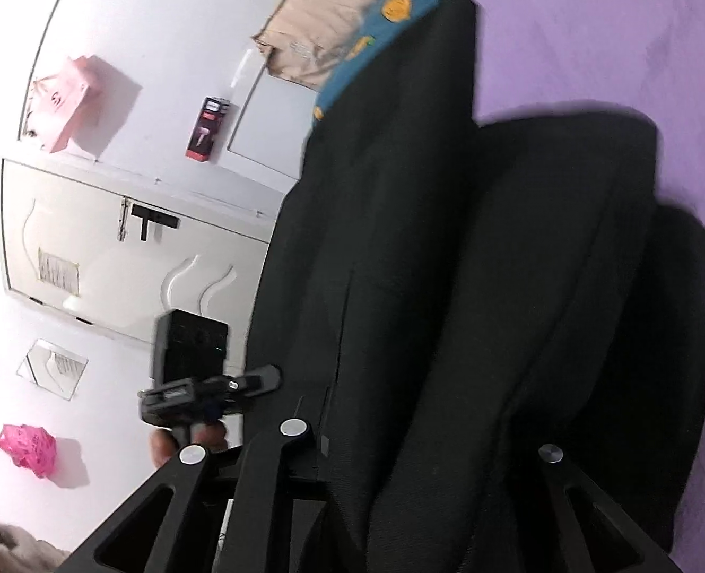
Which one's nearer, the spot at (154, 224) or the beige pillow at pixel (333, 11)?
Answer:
beige pillow at pixel (333, 11)
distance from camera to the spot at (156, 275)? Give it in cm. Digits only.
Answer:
143.5
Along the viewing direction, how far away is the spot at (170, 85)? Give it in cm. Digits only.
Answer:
95.2
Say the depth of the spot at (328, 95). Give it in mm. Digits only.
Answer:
822
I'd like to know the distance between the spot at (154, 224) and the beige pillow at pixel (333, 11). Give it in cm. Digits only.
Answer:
113.6
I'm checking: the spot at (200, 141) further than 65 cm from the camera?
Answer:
Yes
